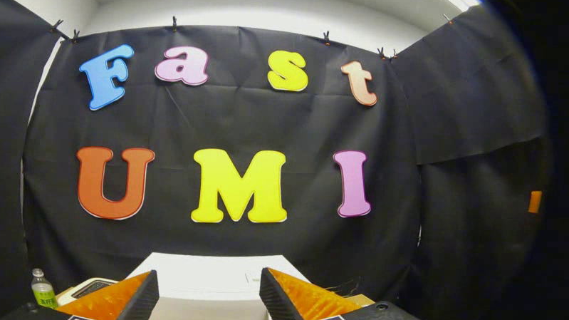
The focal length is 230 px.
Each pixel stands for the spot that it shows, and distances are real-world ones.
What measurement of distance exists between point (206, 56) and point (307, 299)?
3.100 ft

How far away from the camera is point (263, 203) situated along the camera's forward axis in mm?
746

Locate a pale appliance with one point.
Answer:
(87, 287)

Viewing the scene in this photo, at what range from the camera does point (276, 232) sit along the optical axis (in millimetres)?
740

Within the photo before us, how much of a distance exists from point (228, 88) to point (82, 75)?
630 mm

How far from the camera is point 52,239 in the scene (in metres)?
0.443

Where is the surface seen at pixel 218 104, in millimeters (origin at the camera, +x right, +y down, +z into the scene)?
(-229, -233, 785)

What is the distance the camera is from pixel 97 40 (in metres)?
0.636

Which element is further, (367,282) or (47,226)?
(367,282)

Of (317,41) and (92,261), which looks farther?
(317,41)

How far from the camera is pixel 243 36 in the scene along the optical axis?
0.872 m

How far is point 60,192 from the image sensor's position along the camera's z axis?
0.493 metres

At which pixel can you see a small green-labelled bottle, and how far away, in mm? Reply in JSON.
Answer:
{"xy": [43, 290], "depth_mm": 204}

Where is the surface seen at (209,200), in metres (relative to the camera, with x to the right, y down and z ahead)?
(-0.239, 0.150, 0.692)

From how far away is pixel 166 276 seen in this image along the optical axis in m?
0.374

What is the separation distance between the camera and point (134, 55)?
2.282 ft

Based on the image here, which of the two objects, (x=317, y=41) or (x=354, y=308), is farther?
(x=317, y=41)

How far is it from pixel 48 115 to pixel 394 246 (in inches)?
62.69

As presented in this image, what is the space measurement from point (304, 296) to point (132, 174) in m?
0.725

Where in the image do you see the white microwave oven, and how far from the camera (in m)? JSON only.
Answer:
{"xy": [206, 310], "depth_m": 0.296}
